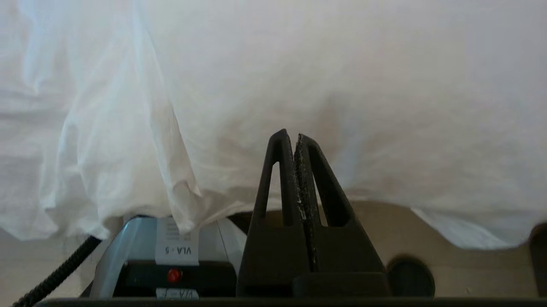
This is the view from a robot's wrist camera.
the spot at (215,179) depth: 24 centimetres
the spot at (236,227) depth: 58 centimetres
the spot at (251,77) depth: 18 centimetres
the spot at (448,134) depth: 17 centimetres
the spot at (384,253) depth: 69 centimetres
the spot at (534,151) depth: 18 centimetres
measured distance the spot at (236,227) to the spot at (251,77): 45 centimetres
